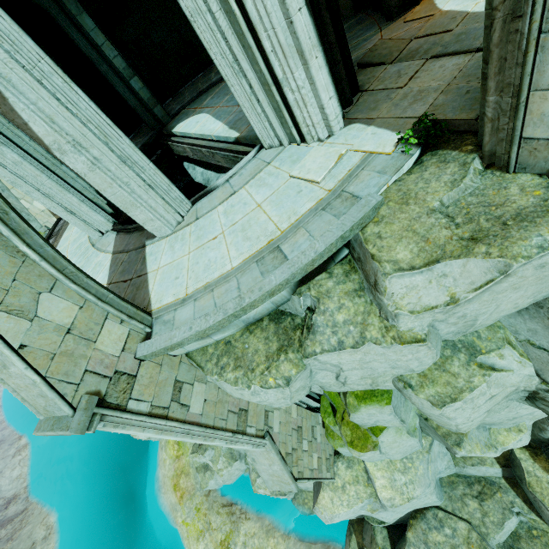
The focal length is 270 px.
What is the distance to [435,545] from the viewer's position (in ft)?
28.6

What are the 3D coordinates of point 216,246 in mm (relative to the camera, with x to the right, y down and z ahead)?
(-1088, -524, 5160)

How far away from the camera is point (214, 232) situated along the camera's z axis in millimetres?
5477

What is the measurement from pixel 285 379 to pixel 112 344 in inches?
106

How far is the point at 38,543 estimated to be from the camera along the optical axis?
2144 centimetres

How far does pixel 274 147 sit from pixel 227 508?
20070 mm

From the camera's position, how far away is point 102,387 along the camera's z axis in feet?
12.8

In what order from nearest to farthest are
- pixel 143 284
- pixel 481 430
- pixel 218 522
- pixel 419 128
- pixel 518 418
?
1. pixel 419 128
2. pixel 143 284
3. pixel 518 418
4. pixel 481 430
5. pixel 218 522

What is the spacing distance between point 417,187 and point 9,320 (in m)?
5.28

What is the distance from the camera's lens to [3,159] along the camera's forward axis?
6504mm

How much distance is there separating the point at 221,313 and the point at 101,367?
1898mm

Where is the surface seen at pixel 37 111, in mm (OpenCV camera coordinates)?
(-3726, -2554, 4312)

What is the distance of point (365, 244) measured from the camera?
3760mm

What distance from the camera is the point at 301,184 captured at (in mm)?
4914

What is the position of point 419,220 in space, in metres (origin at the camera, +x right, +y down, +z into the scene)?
(1.81, -0.67, 3.42)

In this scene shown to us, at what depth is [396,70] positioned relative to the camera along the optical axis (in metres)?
5.32

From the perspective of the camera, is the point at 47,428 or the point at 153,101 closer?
the point at 47,428

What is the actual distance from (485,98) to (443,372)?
362 cm

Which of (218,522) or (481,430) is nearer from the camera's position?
(481,430)

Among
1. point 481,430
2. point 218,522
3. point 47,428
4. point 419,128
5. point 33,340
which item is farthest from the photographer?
point 218,522

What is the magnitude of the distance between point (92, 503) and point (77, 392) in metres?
29.9

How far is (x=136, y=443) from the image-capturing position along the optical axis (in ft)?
88.9

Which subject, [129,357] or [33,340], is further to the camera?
[129,357]
